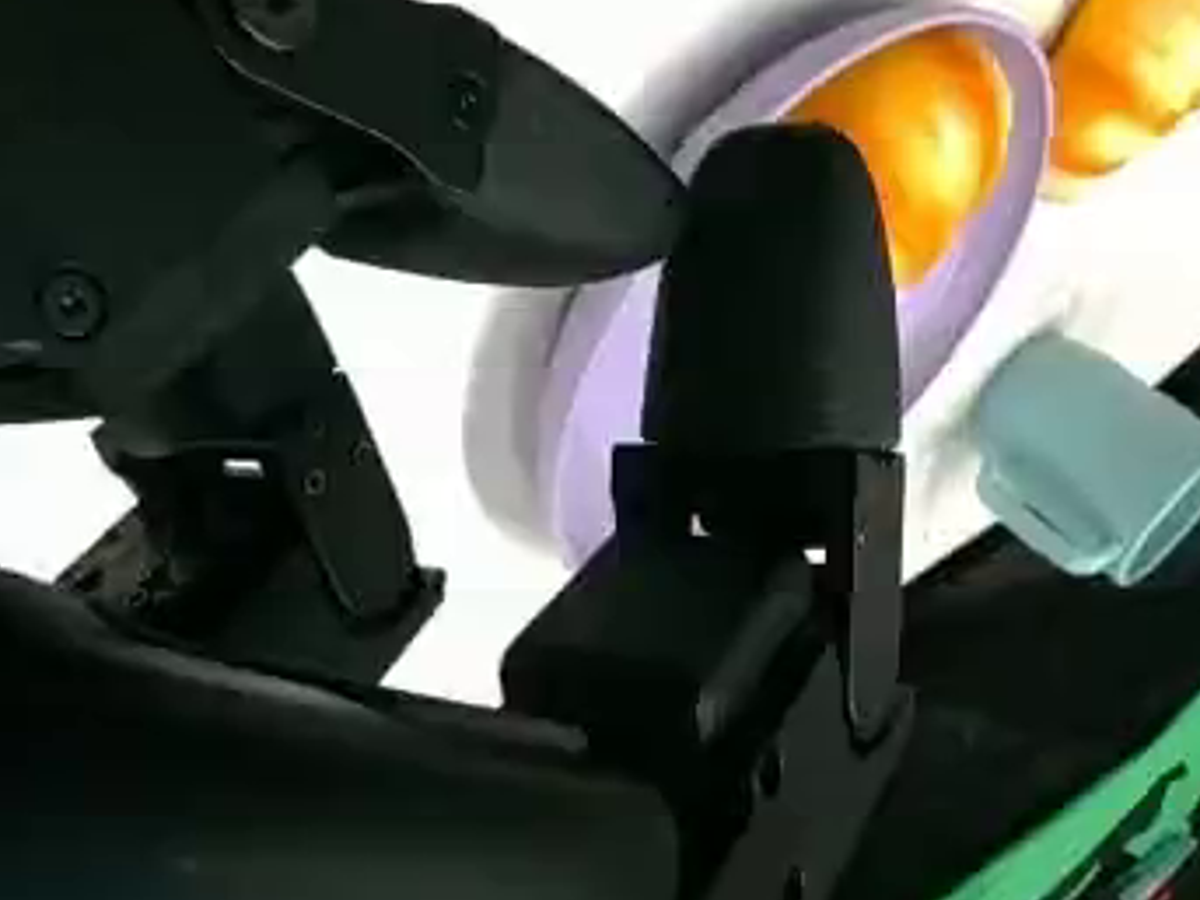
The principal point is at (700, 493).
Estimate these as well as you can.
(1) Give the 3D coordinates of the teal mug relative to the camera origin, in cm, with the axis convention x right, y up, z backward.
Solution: (16.5, 0.9, -56.8)
